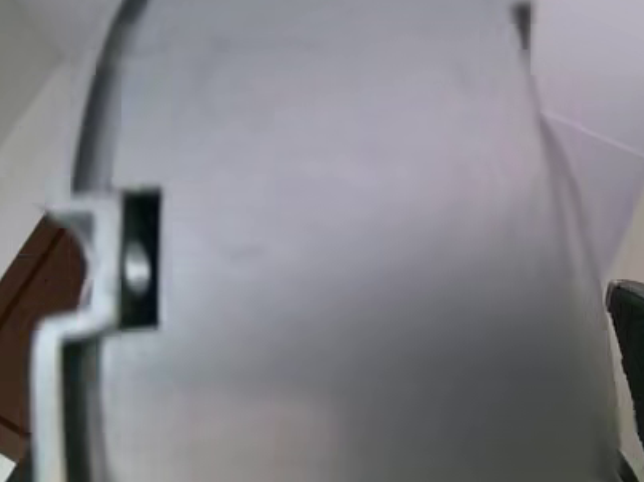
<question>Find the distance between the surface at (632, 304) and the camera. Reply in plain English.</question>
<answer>Maybe 8.8 cm.</answer>
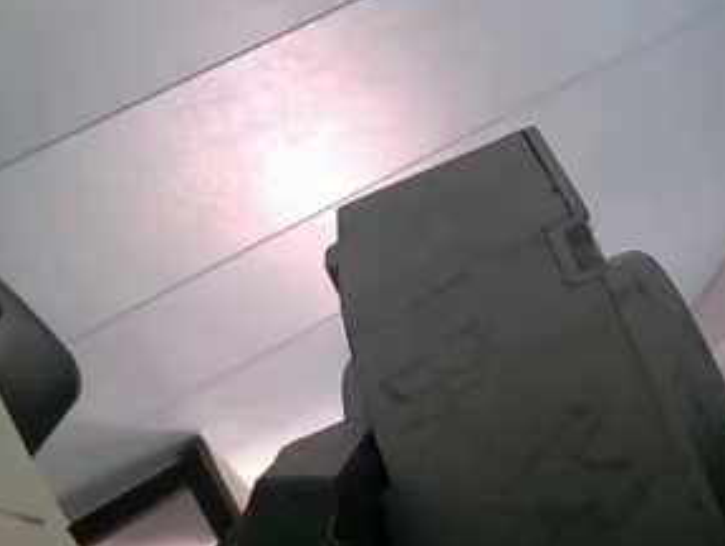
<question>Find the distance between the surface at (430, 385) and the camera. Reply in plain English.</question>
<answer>Maybe 10.0 cm.</answer>
